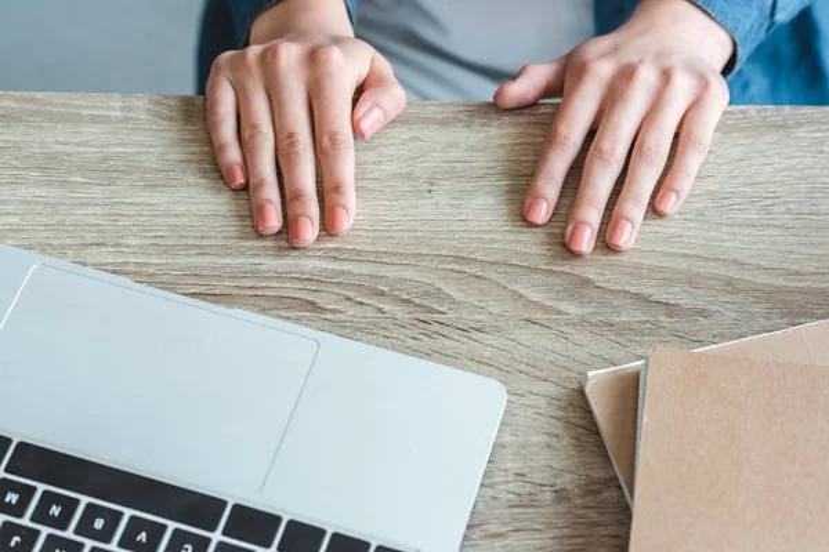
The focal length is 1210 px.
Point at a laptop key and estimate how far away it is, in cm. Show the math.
Pixel: (116, 486)
Edges: (8, 458), (218, 516)
Size in the image = sqrt((218 - 8)^2 + (516 - 458)^2) = 218 px
Real size: about 9.0 cm
Distance = focal length * real size / size in the image = 1210 * 9.0 / 218 = 50.0 cm
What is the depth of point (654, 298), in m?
0.548
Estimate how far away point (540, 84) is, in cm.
61.8
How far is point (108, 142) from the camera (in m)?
0.595
